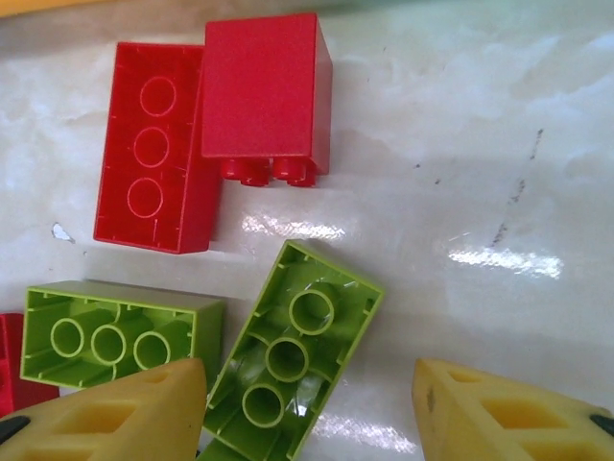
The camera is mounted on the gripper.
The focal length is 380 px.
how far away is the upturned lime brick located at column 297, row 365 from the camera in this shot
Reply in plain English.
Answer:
Around 11.6 cm.
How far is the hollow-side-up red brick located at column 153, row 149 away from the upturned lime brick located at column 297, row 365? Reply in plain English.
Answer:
Estimated: 8.2 cm.
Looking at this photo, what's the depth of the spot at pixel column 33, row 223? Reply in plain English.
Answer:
Roughly 15.4 cm.
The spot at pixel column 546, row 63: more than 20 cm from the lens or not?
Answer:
no
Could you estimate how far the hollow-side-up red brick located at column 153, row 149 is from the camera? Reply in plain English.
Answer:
Around 12.0 cm.
